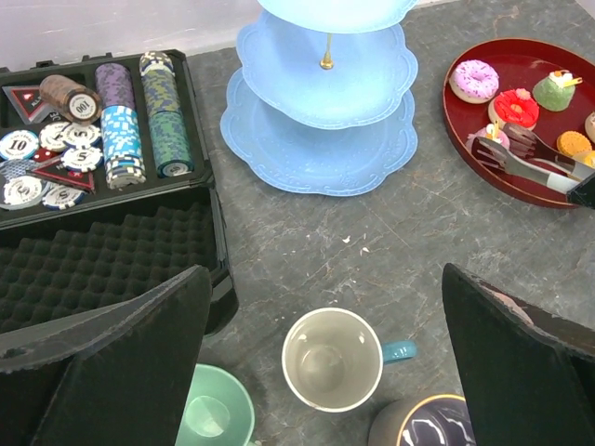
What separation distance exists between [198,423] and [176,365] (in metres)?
0.315

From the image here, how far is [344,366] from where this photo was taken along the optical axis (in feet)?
1.323

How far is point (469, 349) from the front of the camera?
11.7 cm

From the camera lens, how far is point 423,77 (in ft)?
1.960

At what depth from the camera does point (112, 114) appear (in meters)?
0.464

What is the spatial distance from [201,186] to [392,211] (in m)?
0.231

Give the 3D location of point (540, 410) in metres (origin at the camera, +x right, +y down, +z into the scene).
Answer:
(0.049, 0.038, 0.077)

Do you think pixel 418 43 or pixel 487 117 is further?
pixel 418 43

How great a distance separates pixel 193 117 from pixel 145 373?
0.429 m

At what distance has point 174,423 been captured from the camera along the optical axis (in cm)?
11.7

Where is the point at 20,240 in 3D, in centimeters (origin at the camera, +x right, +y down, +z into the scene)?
(-26.5, 1.7, 40.6)

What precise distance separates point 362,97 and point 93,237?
12.24 inches

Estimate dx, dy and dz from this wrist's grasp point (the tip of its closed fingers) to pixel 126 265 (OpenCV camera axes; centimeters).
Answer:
(-16.8, 2.0, 23.6)

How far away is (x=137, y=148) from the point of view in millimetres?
455

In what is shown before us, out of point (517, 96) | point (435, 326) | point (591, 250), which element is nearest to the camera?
point (435, 326)

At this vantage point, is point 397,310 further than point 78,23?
No

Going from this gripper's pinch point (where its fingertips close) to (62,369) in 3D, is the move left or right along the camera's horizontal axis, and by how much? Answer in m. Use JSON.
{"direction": "left", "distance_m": 0.049}

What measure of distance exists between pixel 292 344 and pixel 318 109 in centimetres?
24.0

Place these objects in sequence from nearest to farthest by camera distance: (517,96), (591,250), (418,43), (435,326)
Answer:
1. (435,326)
2. (591,250)
3. (517,96)
4. (418,43)

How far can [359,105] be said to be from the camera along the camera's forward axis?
430 mm

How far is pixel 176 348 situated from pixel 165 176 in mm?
376

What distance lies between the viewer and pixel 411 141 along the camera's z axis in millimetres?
521

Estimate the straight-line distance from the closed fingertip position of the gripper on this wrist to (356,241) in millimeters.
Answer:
335

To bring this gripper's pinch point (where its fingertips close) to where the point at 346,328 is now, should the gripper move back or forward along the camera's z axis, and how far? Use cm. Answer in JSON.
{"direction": "forward", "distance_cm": 20.6}

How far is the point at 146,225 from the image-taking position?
1.380 feet

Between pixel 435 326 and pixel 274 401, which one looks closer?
pixel 274 401

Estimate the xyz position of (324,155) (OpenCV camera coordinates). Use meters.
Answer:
(0.037, -0.088, 0.523)
